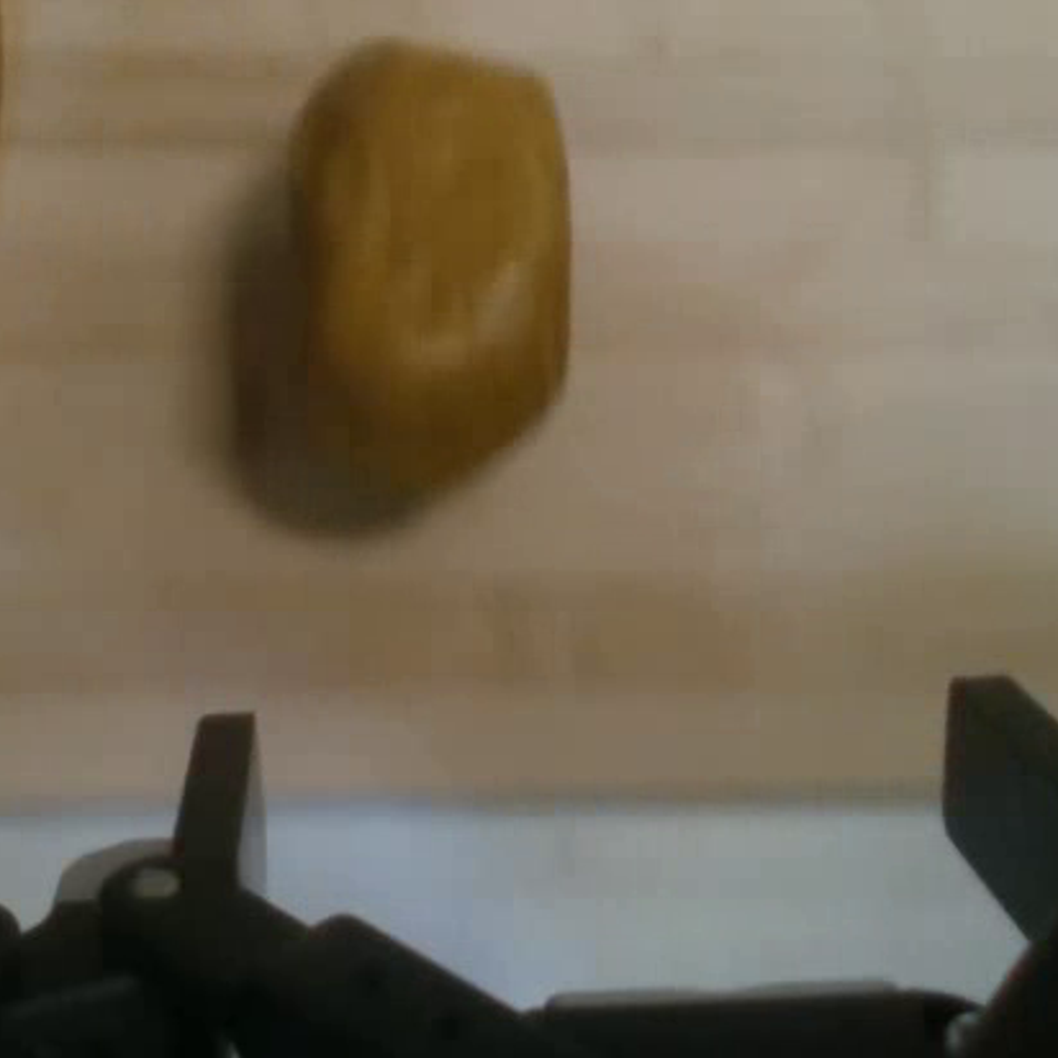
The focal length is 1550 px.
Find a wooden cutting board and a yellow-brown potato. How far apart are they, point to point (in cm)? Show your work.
Wooden cutting board: pixel (825, 481), depth ≈ 33.7 cm
Yellow-brown potato: pixel (430, 204), depth ≈ 29.4 cm
Gap across the image ≈ 10.3 cm
Depth gap = 33.7 - 29.4 = 4.3 cm
Total distance = √(gap across the image² + depth gap²) = √(10.3² + 4.3²) = 11.2 cm
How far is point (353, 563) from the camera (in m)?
0.326
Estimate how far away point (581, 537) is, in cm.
33.0
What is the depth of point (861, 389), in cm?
34.3
